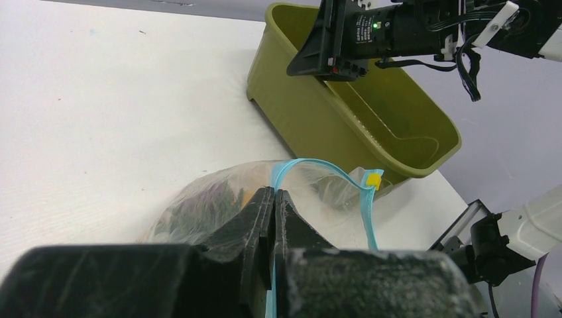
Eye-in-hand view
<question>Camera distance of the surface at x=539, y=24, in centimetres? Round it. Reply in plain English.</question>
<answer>The surface at x=539, y=24 is at a depth of 25 cm.</answer>
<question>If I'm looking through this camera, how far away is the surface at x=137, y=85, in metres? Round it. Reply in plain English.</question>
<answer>The distance between the lens and the surface at x=137, y=85 is 0.47 m.</answer>
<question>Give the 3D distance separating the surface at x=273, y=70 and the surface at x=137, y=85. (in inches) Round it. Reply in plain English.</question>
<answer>Measured in 3D, the distance from the surface at x=273, y=70 to the surface at x=137, y=85 is 9 in.</answer>
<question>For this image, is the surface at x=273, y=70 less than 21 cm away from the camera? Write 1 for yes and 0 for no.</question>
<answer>0</answer>
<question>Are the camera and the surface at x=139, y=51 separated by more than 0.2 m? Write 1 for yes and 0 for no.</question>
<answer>1</answer>
